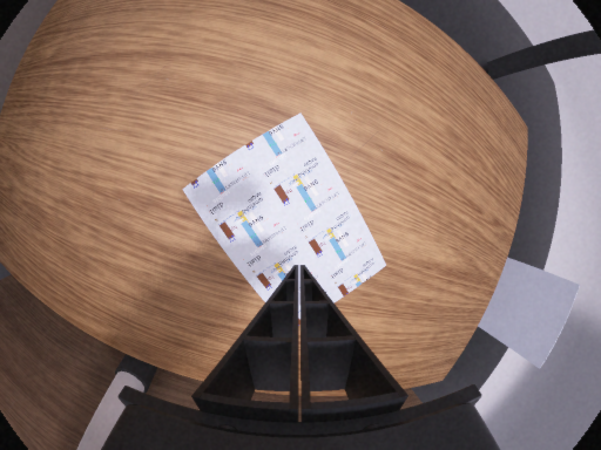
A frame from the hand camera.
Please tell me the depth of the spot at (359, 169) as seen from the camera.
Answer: 33 centimetres
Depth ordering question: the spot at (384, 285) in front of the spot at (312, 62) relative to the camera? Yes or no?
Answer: no
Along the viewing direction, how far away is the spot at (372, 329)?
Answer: 40 centimetres
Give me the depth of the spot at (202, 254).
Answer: 31 centimetres
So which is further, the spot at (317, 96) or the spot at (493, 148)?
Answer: the spot at (493, 148)
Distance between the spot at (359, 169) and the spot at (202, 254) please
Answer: 28 centimetres
